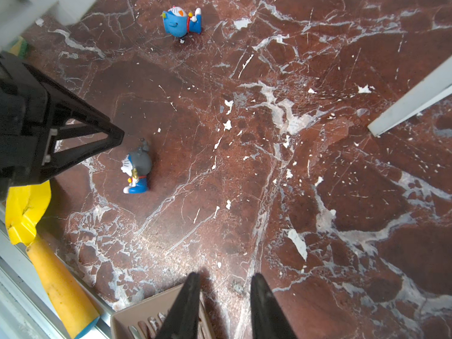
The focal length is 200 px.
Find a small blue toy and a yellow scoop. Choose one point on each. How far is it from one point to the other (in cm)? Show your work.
Small blue toy: pixel (180, 22), depth ≈ 24.2 cm
Yellow scoop: pixel (29, 199), depth ≈ 23.1 cm
Gap in the image plane ≈ 25.8 cm
Depth gap = 24.2 − 23.1 = 1.1 cm
Distance = √(gap in the image plane² + depth gap²) = √(25.8² + 1.1²) = 25.8 cm
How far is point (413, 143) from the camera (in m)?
0.189
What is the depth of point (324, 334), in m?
0.174
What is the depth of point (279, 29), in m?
0.240
